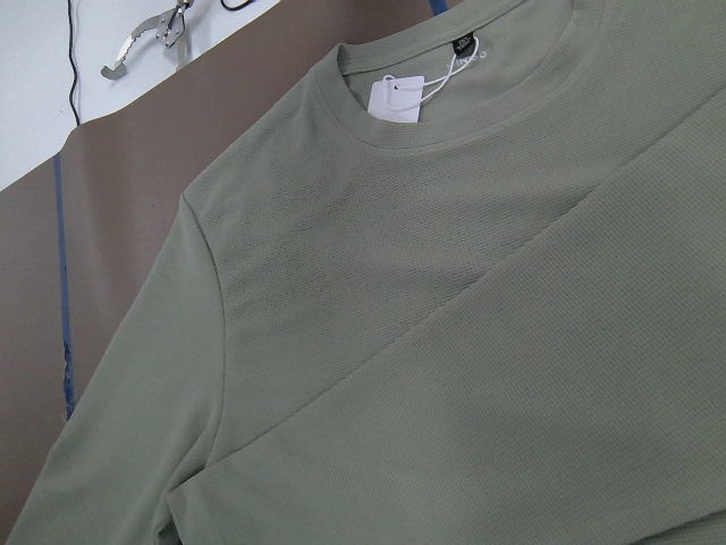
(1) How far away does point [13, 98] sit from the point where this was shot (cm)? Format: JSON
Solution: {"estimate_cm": 79.1}
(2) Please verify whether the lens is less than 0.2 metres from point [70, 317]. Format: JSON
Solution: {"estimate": false}
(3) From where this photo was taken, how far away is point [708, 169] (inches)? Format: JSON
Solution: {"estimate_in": 10.3}
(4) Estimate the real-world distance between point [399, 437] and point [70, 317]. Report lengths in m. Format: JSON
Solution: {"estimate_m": 0.332}
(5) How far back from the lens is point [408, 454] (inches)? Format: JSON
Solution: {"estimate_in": 11.9}
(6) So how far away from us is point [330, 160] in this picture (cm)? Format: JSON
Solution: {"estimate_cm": 37.1}
